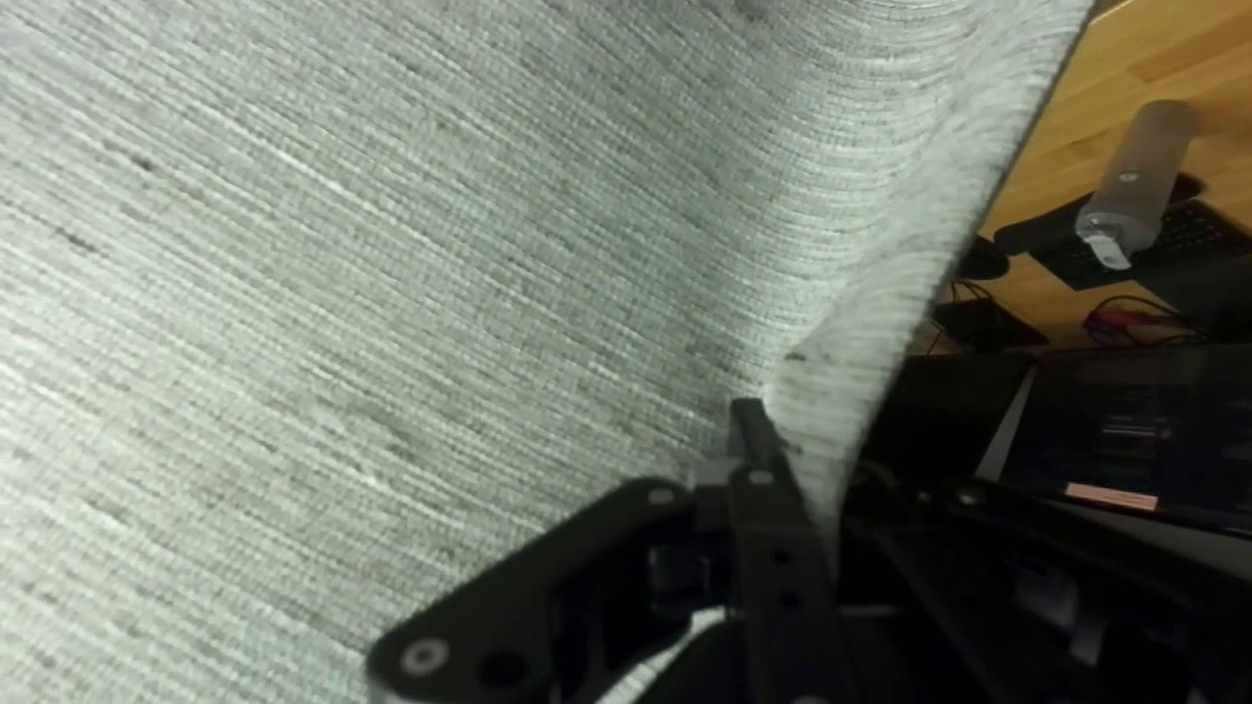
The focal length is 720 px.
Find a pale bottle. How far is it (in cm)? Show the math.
Location: (1139, 176)
Opposite edges: (1098, 259), (1187, 104)
Size in the image = √((1187 - 1098)² + (259 - 104)²) = 179 px
Real size ≈ 24.5 cm
Depth = focal length × real size / size in the image = 720 × 24.5 / 179 = 98.5 cm
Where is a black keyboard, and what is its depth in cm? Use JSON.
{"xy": [1194, 237], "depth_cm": 121.5}
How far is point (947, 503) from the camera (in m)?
0.121
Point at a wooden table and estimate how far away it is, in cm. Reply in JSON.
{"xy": [1173, 59], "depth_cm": 93.6}
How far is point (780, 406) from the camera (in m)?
0.159
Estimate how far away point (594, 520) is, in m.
0.114
